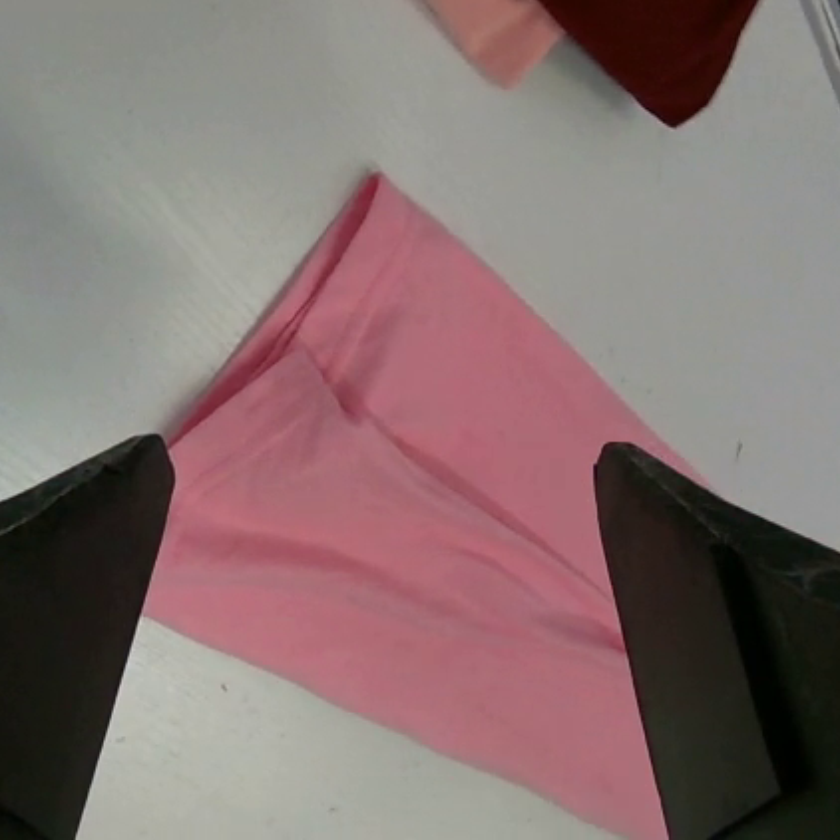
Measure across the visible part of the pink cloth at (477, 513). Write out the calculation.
Physical size ≈ 19.8 cm
Endpoints: (382, 721), (559, 338)
Apparent size = √((559 − 382)² + (721 − 338)²) = 422 px
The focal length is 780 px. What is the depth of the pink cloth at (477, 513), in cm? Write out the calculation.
Distance from the camera = focal length × physical size ÷ apparent size = 780 × 19.8 ÷ 422 = 36.6 cm
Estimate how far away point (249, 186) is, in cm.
28.5
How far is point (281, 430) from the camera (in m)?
0.30
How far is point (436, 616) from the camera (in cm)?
36.8
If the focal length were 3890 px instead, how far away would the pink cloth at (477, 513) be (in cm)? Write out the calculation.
Distance from the camera = focal length × physical size ÷ apparent size = 3890 × 19.8 ÷ 422 = 182.5 cm
